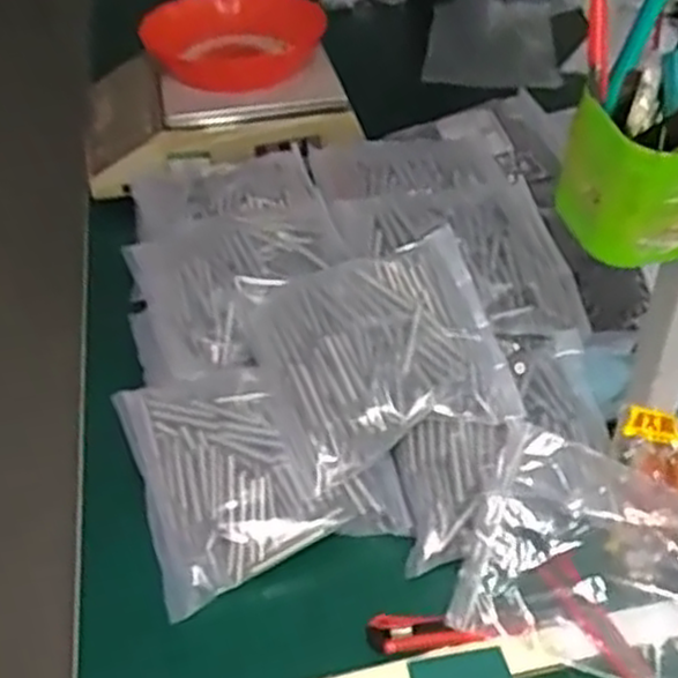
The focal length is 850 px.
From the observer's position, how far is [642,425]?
639mm

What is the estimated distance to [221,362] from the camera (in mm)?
709

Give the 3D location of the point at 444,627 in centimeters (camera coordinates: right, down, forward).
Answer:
(7.1, 19.4, 57.6)

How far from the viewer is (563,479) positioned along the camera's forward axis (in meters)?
0.62

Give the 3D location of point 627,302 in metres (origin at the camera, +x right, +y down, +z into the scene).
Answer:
(0.270, -0.035, 0.790)

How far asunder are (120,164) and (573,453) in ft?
2.34

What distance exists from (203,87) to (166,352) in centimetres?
45.9

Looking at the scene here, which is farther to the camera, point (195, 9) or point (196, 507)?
point (195, 9)

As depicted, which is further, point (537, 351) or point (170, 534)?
point (537, 351)

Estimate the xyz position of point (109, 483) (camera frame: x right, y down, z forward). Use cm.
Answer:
(-18.3, 11.5, 69.0)

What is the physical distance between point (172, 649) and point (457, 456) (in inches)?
10.21

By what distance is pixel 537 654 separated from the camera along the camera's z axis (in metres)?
0.57

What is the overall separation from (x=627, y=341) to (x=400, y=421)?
0.20 metres

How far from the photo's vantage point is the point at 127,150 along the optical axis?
3.486 ft

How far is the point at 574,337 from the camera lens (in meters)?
0.74

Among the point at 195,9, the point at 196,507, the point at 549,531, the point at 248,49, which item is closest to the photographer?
the point at 549,531

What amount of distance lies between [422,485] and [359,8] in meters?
1.25

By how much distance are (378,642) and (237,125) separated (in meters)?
0.63

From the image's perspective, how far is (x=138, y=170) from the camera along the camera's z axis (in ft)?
3.45

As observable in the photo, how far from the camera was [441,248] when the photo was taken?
73.2 cm

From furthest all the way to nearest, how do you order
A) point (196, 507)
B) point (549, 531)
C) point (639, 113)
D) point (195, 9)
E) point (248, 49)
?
point (195, 9) > point (248, 49) > point (196, 507) > point (549, 531) > point (639, 113)

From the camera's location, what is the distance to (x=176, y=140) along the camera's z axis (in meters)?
1.00

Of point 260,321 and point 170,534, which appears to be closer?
point 170,534
